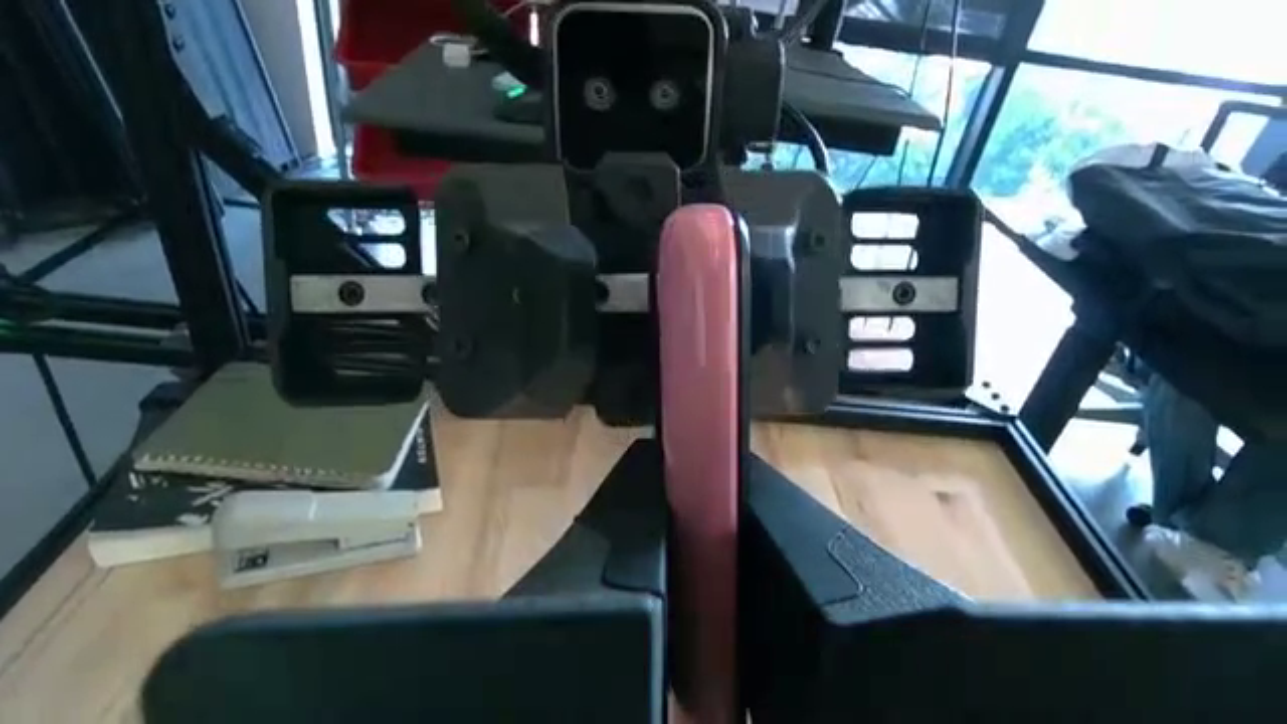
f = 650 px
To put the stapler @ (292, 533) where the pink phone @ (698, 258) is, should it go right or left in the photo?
Right
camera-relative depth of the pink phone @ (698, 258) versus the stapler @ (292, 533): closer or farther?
Closer
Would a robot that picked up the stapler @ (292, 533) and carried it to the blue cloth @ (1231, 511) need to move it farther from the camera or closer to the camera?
Farther
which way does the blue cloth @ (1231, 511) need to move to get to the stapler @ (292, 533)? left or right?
Left
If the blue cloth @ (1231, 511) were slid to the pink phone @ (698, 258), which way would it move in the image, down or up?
Up
